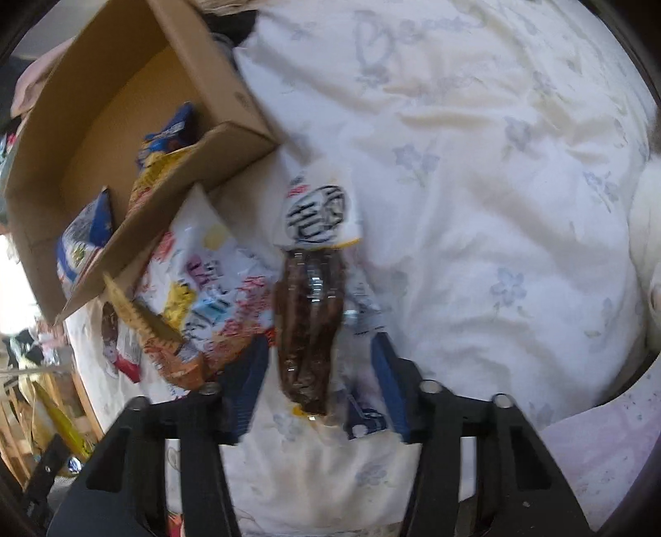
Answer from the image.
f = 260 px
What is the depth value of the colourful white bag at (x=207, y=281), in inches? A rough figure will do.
5 inches
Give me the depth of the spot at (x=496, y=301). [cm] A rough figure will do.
12 centimeters
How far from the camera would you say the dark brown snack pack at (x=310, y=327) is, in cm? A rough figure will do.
12 centimeters
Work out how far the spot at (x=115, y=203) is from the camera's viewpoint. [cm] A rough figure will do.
19 centimeters
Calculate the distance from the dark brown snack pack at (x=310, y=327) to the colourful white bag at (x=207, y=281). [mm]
63 millimeters
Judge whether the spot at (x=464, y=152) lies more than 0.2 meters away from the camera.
no
